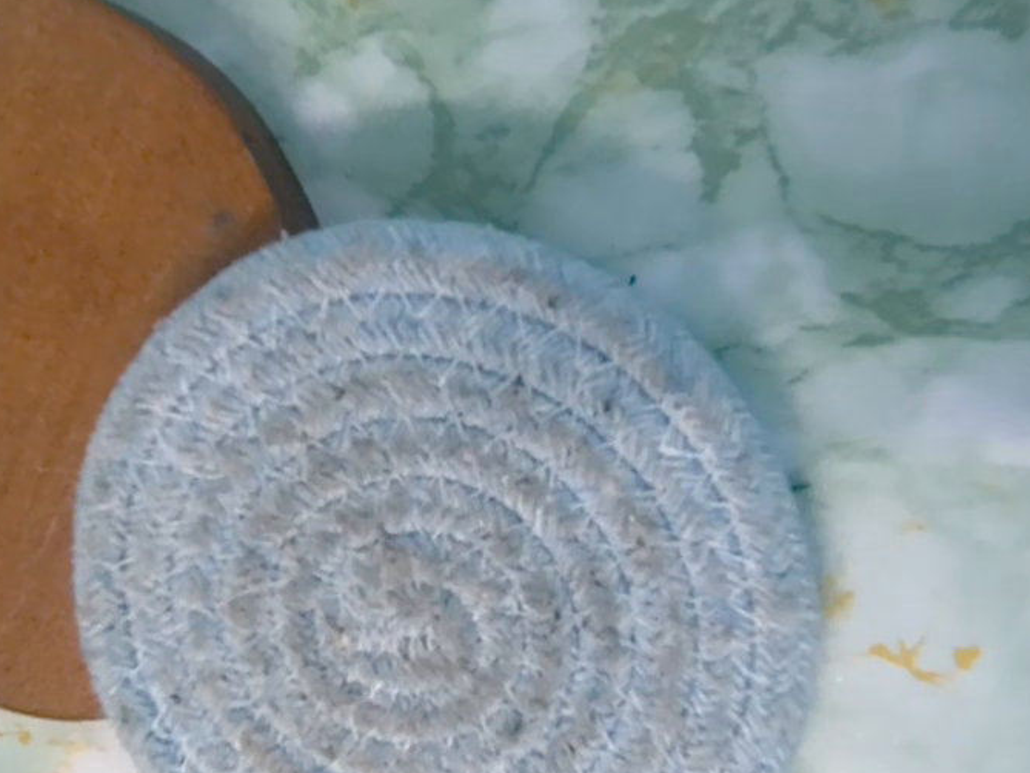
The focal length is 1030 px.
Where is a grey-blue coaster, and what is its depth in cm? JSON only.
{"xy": [445, 582], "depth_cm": 14.6}
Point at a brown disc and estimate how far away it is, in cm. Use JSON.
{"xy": [14, 171], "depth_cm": 15.5}
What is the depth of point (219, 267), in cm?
14.8
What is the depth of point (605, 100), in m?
0.137
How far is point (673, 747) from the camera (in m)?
0.147
